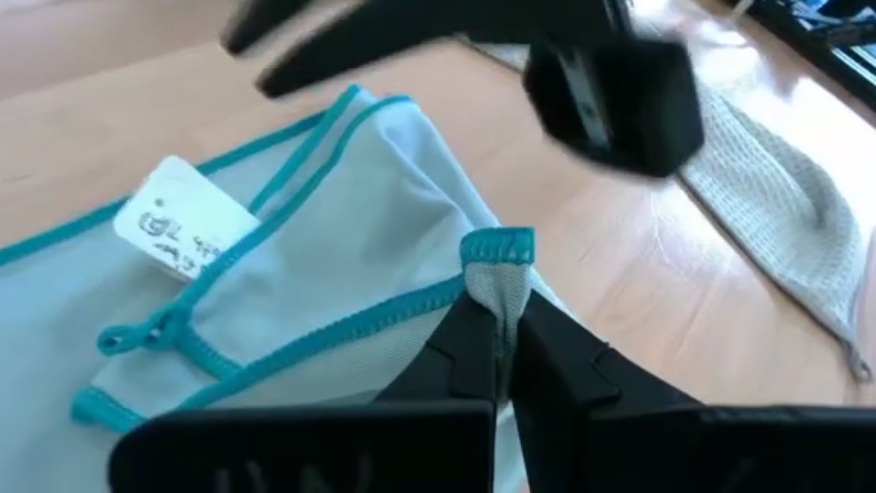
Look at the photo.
Prompt: How wide is the white tag where the fingers would close on it? Use a full sentence.
Response: The span of the white tag from edge to edge is 3.6 centimetres.

Prompt: How far is the white tag from where the picture was taken? Use a full sentence.
Response: The distance between the lens and the white tag is 18.2 centimetres.

